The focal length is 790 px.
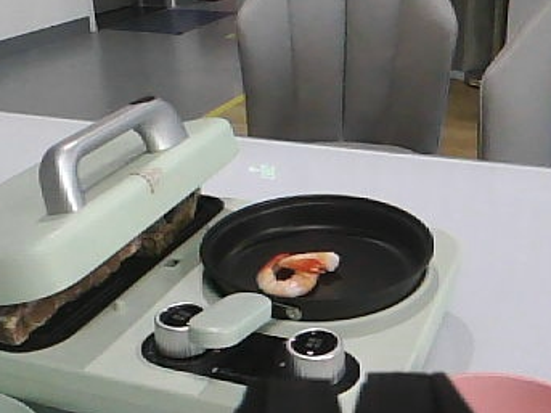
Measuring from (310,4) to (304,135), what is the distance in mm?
300

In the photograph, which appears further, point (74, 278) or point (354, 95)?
point (354, 95)

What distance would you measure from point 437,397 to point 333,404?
0.046 ft

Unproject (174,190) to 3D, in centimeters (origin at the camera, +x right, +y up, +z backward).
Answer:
(-7.0, 1.1, -55.4)

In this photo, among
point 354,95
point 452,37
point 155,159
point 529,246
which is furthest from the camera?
point 354,95

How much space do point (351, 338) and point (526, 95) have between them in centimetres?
89.4

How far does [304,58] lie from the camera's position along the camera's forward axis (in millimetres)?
1822

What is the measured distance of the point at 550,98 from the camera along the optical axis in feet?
4.149

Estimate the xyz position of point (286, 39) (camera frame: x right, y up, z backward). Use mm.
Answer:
(26, 378, -1799)

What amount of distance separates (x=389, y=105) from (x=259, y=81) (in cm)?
30.4

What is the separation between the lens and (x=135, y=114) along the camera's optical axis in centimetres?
55.2

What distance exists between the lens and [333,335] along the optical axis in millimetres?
444

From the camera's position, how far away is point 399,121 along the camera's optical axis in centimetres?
181.0

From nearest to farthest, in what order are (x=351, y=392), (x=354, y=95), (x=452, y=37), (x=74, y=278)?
(x=351, y=392), (x=74, y=278), (x=452, y=37), (x=354, y=95)

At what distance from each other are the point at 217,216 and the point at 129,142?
9.1 centimetres

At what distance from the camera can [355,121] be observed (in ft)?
6.143

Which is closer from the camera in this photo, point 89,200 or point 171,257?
point 89,200

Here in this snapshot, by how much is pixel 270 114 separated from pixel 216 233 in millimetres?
1259

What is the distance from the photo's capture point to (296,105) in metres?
1.847

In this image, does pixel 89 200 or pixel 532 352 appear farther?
pixel 532 352

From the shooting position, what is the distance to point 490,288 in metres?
0.645

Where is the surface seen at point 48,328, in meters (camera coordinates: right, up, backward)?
(-0.139, -0.075, -0.498)

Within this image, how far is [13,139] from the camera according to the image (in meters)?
1.047
